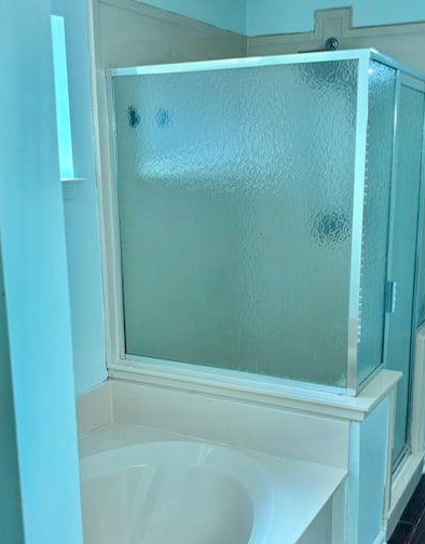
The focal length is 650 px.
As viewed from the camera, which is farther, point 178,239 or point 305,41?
point 305,41

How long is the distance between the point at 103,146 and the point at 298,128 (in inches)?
28.1

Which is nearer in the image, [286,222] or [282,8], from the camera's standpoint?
[286,222]

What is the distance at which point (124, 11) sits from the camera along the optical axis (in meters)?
2.39

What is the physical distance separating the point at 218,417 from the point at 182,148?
3.31ft

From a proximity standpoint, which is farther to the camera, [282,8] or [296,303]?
[282,8]

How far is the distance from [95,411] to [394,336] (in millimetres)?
1240

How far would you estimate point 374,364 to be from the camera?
7.85 feet

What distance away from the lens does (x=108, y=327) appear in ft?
8.37

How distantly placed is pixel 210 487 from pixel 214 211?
1.01m

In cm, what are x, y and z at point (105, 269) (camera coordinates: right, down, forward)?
(-41, -1, 249)

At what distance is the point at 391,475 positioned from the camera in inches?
98.7

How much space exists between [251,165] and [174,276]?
1.76ft

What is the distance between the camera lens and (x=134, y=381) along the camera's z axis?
2.55m

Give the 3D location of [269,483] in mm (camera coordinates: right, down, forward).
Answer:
(186, 694, 2080)

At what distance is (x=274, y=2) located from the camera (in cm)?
318

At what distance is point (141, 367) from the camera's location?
2544 mm

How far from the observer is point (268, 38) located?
322 cm

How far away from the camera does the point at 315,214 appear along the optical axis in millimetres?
2229

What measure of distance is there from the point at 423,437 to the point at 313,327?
1124 mm

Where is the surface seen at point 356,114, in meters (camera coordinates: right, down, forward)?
(0.45, -0.49, 2.07)
